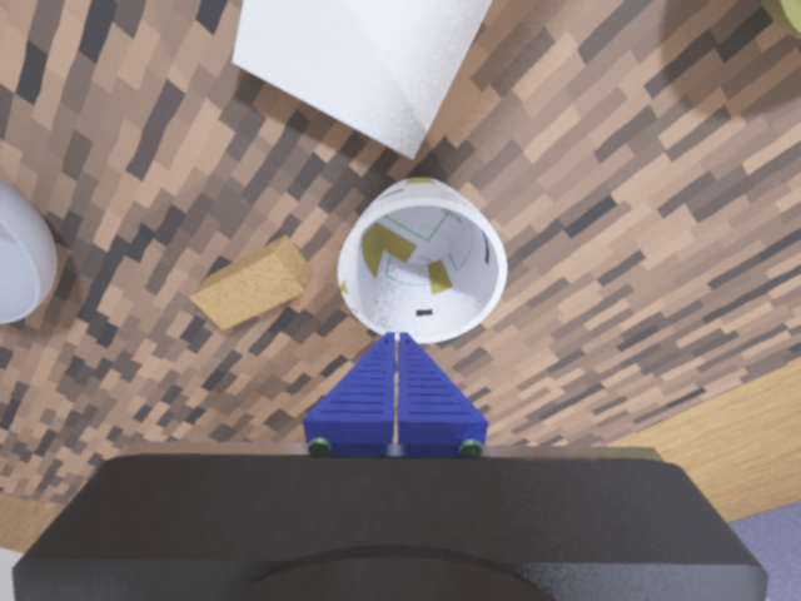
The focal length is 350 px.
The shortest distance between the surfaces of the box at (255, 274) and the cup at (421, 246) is 2.0 inches.
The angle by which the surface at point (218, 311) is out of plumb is 90 deg.
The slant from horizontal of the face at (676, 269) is 0 deg.
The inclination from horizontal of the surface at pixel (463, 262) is 80 deg.
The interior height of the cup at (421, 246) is 3.0 inches.
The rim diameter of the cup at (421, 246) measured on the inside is 3.4 inches.
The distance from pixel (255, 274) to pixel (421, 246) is 4.9 inches.
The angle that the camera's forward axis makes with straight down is 35 deg.
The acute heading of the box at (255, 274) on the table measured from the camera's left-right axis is 28 deg.
